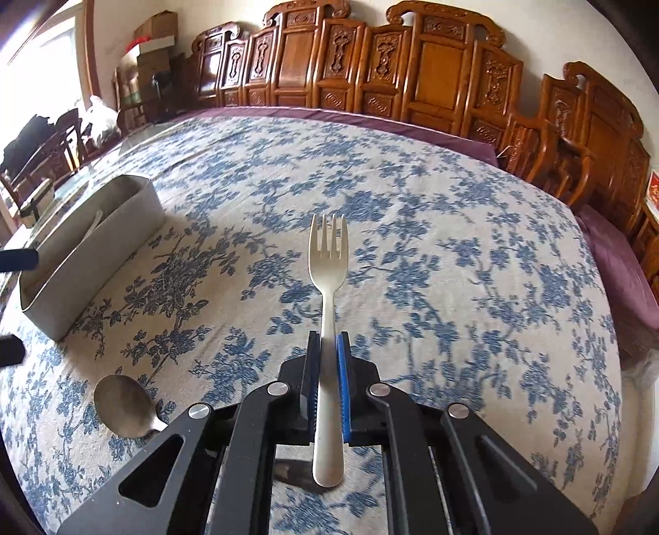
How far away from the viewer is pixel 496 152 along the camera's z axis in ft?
2.41

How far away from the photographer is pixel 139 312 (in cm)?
16.8

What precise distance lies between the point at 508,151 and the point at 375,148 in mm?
661

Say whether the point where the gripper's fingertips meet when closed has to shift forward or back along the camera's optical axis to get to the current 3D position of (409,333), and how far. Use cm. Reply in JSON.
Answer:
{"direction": "forward", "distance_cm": 3.4}

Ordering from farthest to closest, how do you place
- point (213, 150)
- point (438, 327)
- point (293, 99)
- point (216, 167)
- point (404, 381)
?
point (293, 99)
point (213, 150)
point (216, 167)
point (438, 327)
point (404, 381)

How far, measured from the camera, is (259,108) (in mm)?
1063

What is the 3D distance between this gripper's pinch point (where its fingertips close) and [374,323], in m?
0.05

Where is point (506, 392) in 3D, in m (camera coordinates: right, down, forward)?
(0.123, 0.079, 0.129)

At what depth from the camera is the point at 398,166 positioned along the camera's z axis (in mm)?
328

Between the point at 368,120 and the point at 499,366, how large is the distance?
98.7cm

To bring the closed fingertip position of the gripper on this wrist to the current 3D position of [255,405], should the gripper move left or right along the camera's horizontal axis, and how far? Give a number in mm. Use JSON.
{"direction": "left", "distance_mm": 23}

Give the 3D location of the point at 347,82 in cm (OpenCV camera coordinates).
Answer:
(8.9, -88.6, 90.1)

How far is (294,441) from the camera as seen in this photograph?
0.214 ft

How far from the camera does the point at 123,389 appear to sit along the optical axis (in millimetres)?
123

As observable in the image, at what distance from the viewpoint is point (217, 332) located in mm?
161

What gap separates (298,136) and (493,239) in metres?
0.36

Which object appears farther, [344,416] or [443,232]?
[443,232]

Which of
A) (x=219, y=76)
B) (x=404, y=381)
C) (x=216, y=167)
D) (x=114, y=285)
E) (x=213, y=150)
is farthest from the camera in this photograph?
(x=219, y=76)

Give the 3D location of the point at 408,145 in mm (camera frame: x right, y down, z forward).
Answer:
(145, -239, 395)

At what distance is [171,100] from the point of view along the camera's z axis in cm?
121.8

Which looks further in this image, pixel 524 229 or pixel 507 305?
pixel 524 229

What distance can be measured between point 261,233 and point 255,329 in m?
0.10

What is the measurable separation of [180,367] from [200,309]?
4.8 centimetres

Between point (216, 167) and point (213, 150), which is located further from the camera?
point (213, 150)

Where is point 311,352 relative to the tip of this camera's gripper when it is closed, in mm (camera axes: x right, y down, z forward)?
(-8, -6, -28)

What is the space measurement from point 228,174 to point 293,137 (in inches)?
6.40

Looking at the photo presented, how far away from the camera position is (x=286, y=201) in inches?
10.37
